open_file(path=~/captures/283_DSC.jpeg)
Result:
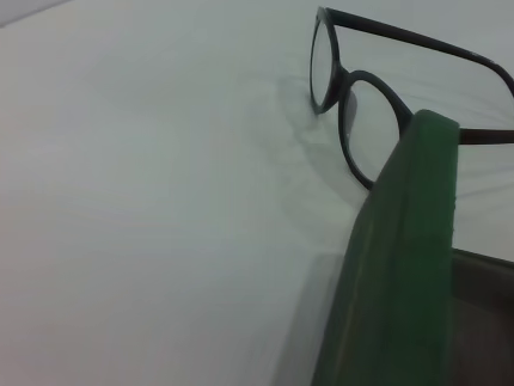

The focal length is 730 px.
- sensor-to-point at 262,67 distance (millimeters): 468
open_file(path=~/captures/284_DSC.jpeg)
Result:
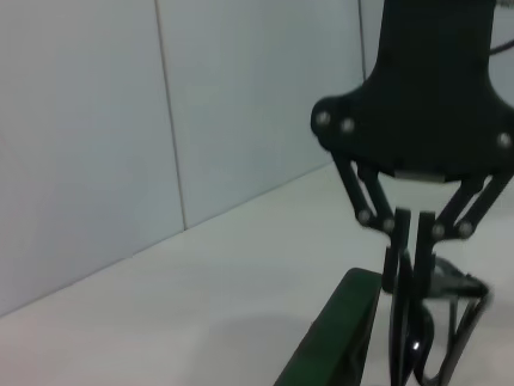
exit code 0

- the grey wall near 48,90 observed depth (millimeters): 553
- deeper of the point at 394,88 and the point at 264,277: point at 264,277
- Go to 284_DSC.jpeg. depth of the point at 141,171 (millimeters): 643
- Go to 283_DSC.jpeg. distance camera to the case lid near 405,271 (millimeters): 198
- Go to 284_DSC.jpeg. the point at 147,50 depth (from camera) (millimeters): 635
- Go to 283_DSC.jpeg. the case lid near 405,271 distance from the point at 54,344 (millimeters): 137
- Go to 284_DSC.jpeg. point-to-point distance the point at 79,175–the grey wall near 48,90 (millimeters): 74
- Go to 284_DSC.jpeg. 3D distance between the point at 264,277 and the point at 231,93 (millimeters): 242
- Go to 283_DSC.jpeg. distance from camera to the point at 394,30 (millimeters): 437
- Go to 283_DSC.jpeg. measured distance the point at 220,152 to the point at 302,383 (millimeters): 153
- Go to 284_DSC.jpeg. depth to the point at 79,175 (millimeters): 585
